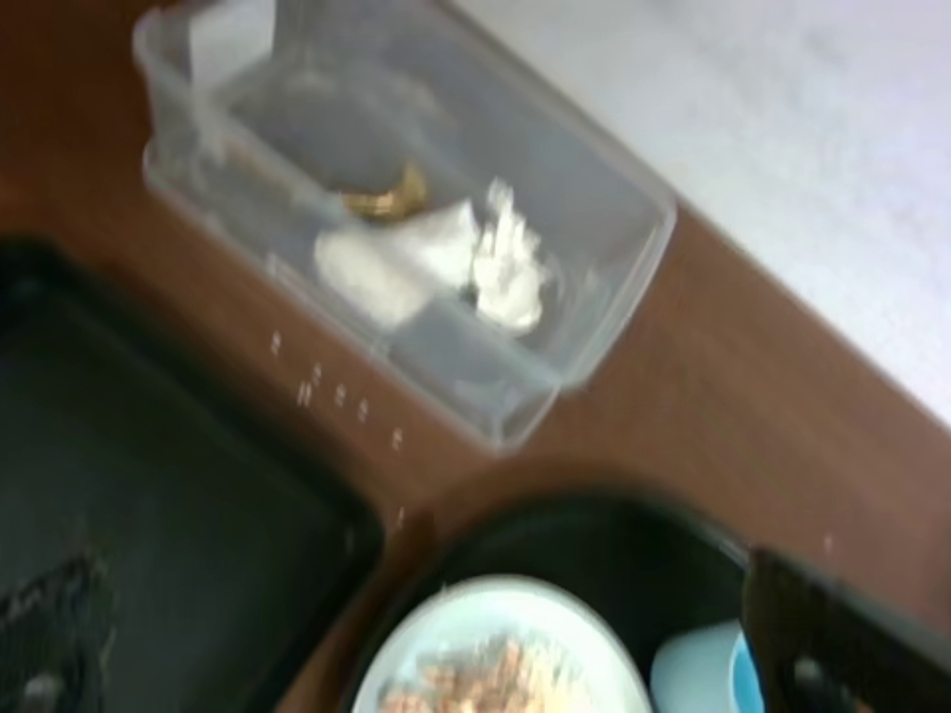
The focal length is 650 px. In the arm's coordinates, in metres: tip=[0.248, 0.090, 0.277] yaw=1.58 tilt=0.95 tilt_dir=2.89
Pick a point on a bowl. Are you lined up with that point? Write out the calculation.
Bowl: pixel (520, 607)
Spot straight below the gripper: (249, 643)
Offset right in the image: about 0.153 m
Offset up in the image: about 0.023 m
Image right, in the arm's axes = (cos(yaw), sin(yaw)) = (cos(1.58), sin(1.58)) = (-0.009, 1.000)
Image up, in the arm's axes = (-sin(yaw), cos(yaw)) = (-1.000, -0.009)
Move = offset right * image right + offset up * image up = 0.153 * (-0.009, 1.000) + 0.023 * (-1.000, -0.009) = (-0.024, 0.153) m
Target = tip + move = (0.248, 0.090) + (-0.024, 0.153) = (0.224, 0.243) m
Distance to move = sqrt((-0.024)^2 + 0.153^2) = 0.155 m
Lined up (within 0.02 m)? 0.155 >= 0.02, so no
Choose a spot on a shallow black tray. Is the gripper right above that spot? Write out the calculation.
Shallow black tray: pixel (26, 438)
Spot straight below the gripper: (249, 643)
Offset right in the image: about -0.129 m
Offset up in the image: about 0.098 m
Image right, in the arm's axes = (cos(yaw), sin(yaw)) = (cos(1.58), sin(1.58)) = (-0.009, 1.000)
Image up, in the arm's axes = (-sin(yaw), cos(yaw)) = (-1.000, -0.009)
Move = offset right * image right + offset up * image up = -0.129 * (-0.009, 1.000) + 0.098 * (-1.000, -0.009) = (-0.097, -0.130) m
Target = tip + move = (0.248, 0.090) + (-0.097, -0.130) = (0.151, -0.040) m
Distance to move = sqrt((-0.097)^2 + (-0.130)^2) = 0.162 m
Lined up (within 0.02 m)? 0.162 >= 0.02, so no
